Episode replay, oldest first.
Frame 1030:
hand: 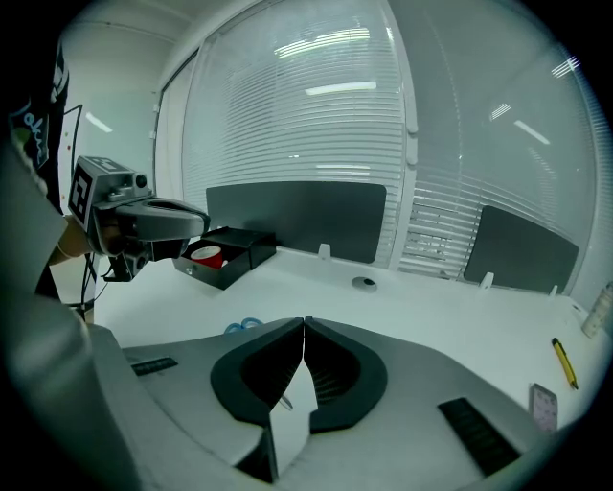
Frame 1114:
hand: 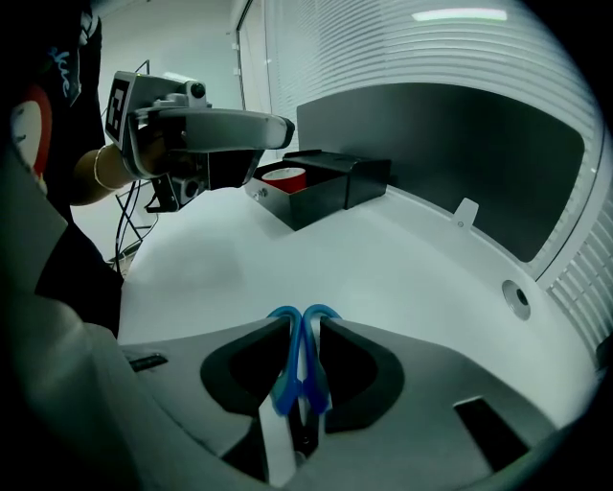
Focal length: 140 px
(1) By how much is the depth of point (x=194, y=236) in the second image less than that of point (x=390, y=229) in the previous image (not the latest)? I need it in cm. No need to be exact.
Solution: 17 cm.
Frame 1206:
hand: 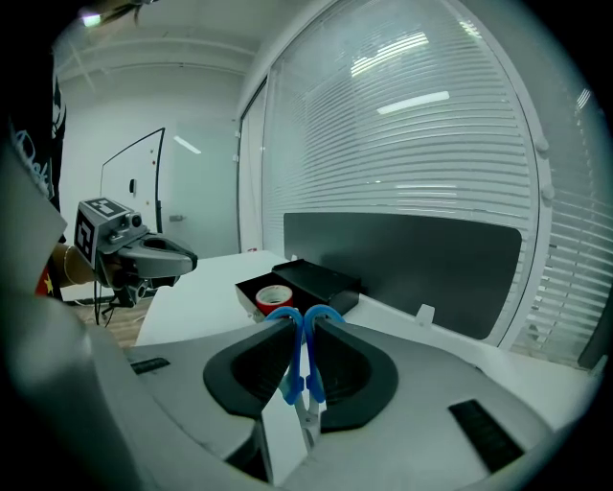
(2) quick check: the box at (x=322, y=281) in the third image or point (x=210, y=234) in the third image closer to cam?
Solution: The box at (x=322, y=281) in the third image.
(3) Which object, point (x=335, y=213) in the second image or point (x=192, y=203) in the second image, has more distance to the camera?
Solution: Point (x=192, y=203) in the second image.
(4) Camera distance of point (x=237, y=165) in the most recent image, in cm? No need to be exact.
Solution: 161 cm.
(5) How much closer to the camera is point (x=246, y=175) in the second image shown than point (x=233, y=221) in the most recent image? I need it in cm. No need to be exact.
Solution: 159 cm.
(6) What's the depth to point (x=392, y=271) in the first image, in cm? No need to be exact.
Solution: 41 cm.
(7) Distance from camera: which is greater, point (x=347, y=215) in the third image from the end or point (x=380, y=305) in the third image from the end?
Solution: Point (x=347, y=215) in the third image from the end.
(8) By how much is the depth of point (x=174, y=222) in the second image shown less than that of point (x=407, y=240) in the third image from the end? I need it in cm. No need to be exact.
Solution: 10 cm.
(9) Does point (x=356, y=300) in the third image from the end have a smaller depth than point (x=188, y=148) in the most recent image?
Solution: Yes.
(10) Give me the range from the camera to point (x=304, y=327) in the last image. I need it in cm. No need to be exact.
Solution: 11 cm.
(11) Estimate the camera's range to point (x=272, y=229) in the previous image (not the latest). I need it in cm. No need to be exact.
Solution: 22 cm.
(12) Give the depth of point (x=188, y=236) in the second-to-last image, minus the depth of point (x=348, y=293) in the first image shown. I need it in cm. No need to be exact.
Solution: -10 cm.
